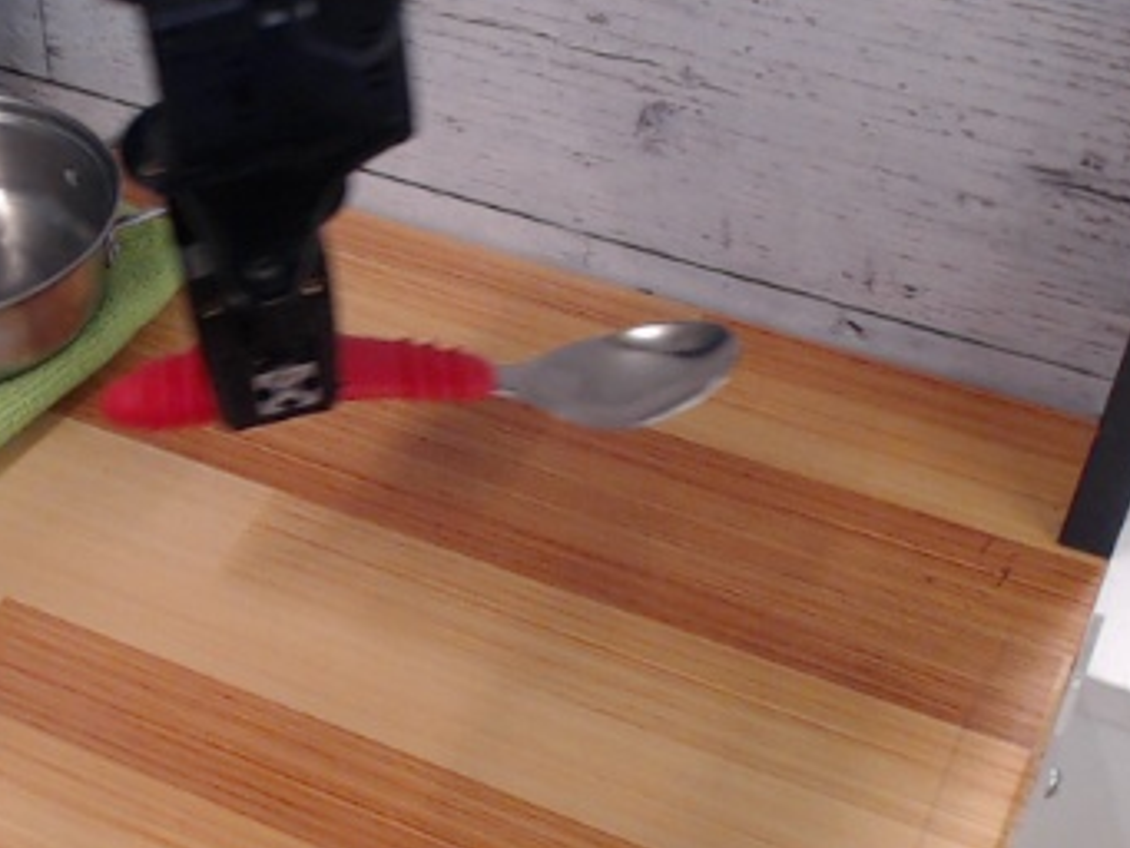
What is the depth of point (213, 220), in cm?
36.9
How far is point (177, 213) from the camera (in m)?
0.421
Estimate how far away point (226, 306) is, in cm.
38.5
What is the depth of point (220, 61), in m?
0.362
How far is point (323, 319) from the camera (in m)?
0.393
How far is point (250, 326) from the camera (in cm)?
39.0
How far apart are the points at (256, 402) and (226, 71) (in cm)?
7.9
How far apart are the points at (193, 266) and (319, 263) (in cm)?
2.4
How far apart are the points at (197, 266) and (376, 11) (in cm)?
5.9
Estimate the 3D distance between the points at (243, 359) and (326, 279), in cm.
3.1
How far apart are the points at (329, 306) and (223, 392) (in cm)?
3.1
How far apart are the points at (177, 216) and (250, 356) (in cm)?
3.7
